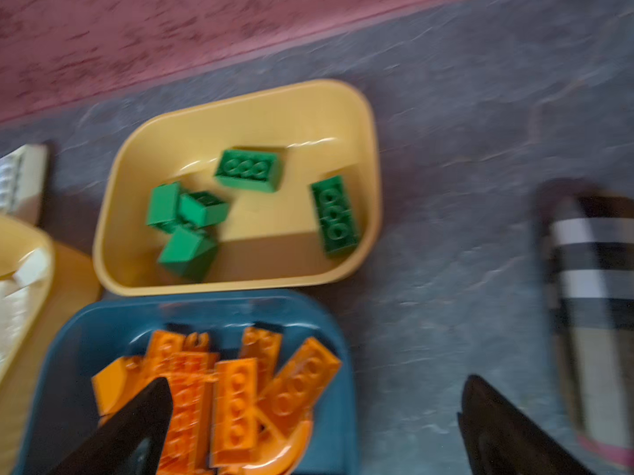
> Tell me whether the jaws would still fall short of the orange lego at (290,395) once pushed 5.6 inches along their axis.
No.
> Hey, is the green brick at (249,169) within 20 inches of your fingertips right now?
Yes.
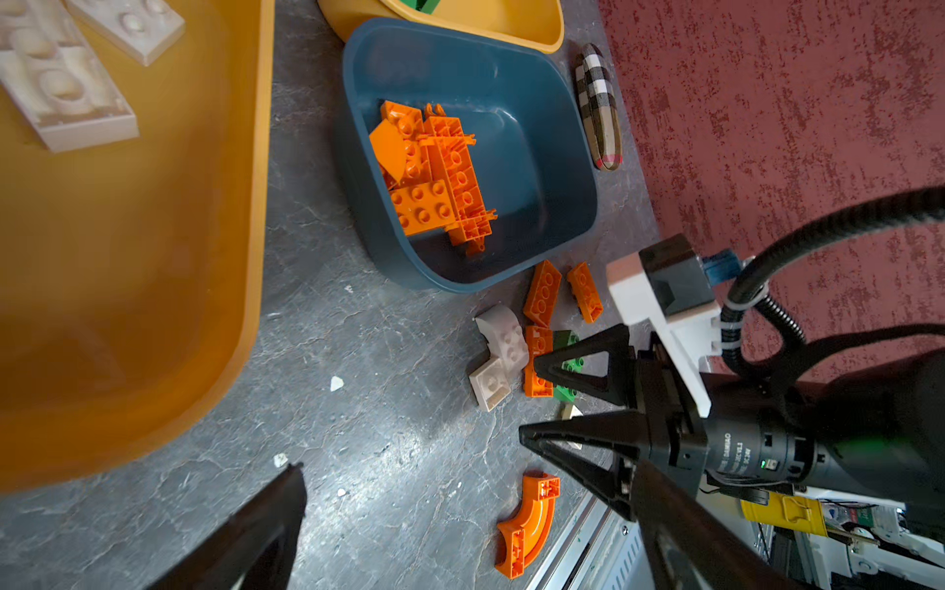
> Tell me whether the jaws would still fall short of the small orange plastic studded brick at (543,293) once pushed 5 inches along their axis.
Yes.
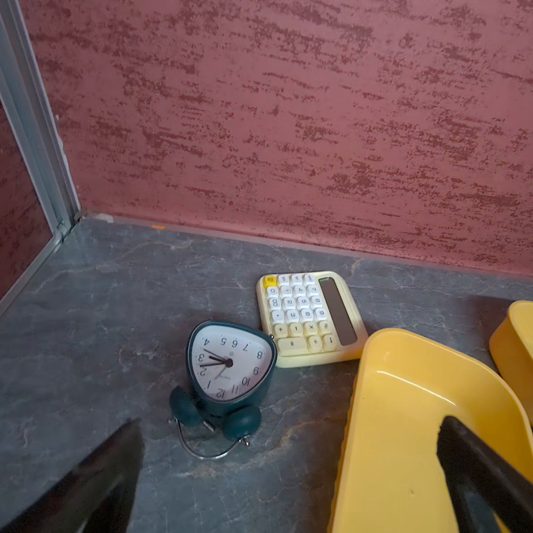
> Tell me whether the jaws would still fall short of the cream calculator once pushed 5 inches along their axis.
Yes.
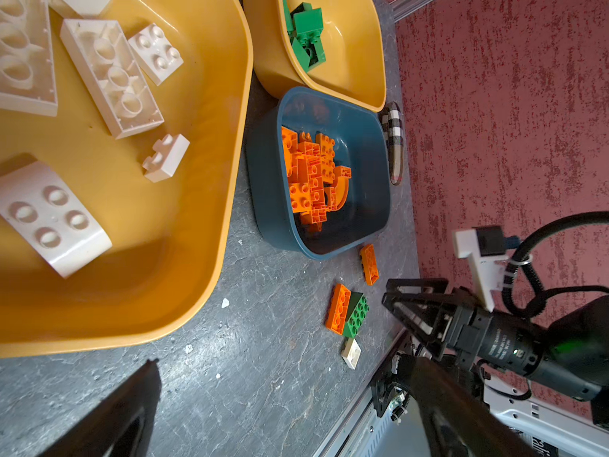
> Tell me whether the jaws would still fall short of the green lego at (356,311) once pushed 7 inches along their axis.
Yes.
